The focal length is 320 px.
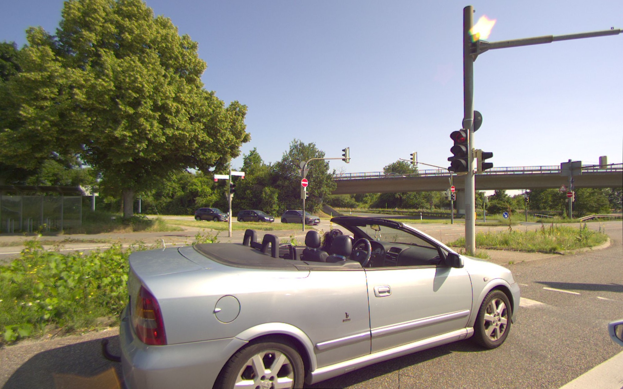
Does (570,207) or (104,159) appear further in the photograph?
(570,207)

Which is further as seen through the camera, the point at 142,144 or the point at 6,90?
the point at 6,90

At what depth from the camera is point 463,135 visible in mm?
8626

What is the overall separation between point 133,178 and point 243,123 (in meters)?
8.20

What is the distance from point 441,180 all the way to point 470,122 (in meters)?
49.8

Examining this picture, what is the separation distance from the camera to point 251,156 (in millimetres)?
54017

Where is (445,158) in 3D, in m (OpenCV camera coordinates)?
(3.80, -1.07, 9.17)

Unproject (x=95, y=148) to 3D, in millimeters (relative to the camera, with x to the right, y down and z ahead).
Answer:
(-14528, -3103, 21257)

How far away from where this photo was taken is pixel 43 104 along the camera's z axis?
17681 mm

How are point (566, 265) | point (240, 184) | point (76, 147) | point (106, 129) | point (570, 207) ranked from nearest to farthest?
1. point (566, 265)
2. point (106, 129)
3. point (76, 147)
4. point (240, 184)
5. point (570, 207)

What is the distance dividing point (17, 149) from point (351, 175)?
44.3m

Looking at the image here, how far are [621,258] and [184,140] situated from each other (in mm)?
18639

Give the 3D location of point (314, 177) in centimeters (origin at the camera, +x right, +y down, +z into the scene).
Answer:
(13, -285, 4810)

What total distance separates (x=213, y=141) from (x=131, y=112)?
15.4 ft

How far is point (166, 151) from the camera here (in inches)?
810

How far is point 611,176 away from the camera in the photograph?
52071 mm

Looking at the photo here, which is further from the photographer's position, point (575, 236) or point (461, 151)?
point (575, 236)

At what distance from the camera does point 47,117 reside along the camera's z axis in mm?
15975

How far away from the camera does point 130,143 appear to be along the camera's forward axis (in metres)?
16.5

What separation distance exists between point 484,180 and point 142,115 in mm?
53471

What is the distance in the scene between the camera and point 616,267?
7350mm

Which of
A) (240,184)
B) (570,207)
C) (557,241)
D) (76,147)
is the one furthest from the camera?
(570,207)

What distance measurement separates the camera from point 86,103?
52.6 feet
